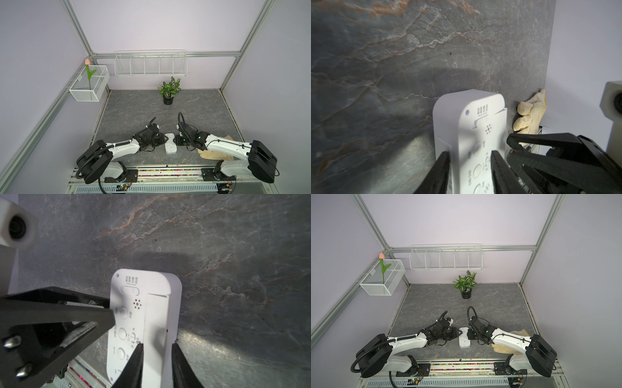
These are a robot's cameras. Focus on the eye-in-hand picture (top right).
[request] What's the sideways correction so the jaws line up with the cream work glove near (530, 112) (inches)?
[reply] Best guess: 7.4 in right.
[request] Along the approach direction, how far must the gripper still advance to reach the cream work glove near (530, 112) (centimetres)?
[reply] The cream work glove near (530, 112) is 20.8 cm ahead.
